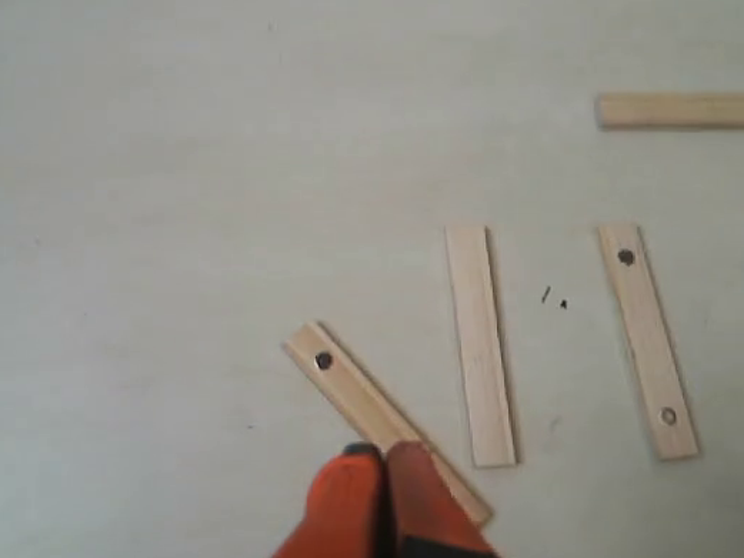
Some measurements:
**How wide is the plain stick near 480,346 from the gripper's point of view?**
approximately 2 centimetres

**Along the viewing direction, how far away is the plain stick near 480,346?**
approximately 31 centimetres

**Measured side to side, is the dotted stick near 649,340 larger than 3 centimetres? True or false?**
false

**From end to end, how long is the plain stick near 480,346?**
approximately 11 centimetres

